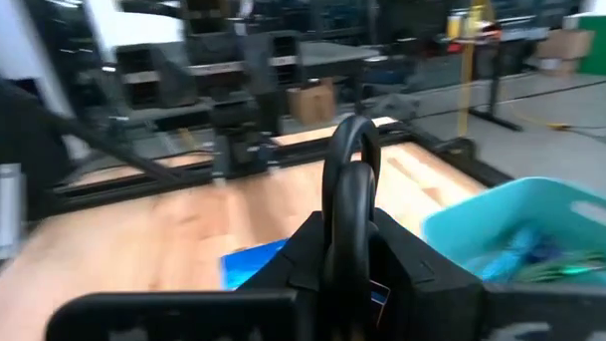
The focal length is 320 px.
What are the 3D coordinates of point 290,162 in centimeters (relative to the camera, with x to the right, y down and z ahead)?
(-2.6, -1.7, 65.7)

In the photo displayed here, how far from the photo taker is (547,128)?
108.38 inches

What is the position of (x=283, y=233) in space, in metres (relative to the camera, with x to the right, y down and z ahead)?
(-0.028, 0.090, 0.465)

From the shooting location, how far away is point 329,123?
3339mm

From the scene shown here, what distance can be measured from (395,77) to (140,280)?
3.290 metres

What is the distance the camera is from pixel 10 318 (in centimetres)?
37.8

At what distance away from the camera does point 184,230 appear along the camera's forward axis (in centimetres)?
49.8

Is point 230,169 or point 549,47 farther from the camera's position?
point 549,47

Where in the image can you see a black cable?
(349, 203)

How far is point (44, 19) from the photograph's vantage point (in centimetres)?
271.3

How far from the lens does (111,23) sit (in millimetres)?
2387

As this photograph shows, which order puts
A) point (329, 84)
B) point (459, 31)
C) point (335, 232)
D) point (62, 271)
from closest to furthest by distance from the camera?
point (335, 232)
point (62, 271)
point (459, 31)
point (329, 84)

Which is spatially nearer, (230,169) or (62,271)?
(62,271)

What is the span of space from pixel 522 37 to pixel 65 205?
3.071 metres

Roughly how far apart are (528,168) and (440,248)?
2332 millimetres

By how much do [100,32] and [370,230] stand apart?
2.955 m

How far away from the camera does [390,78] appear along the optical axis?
3295 mm

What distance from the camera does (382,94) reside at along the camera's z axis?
349.4 centimetres
